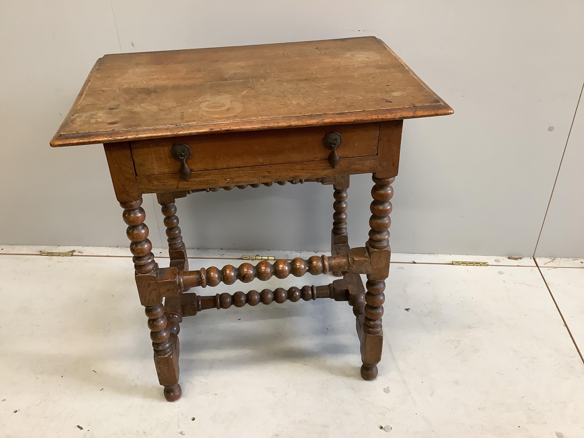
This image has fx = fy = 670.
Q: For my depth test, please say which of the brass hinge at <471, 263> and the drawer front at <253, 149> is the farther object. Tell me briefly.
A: My answer is the brass hinge.
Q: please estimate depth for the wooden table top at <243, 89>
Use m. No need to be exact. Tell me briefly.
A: Around 1.4 m.
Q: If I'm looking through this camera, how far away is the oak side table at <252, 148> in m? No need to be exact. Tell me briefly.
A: About 1.3 m from the camera.
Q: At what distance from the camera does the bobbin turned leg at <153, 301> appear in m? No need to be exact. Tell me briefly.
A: The camera is 1.4 m from the bobbin turned leg at <153, 301>.
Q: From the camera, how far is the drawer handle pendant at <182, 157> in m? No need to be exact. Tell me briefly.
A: Roughly 1.3 m from the viewpoint.
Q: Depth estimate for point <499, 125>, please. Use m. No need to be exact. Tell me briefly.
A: Roughly 1.8 m from the viewpoint.
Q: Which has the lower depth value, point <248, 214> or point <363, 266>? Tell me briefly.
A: Point <363, 266> is nearer the lens.
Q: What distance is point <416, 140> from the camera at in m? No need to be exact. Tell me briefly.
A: It's about 1.9 m away.
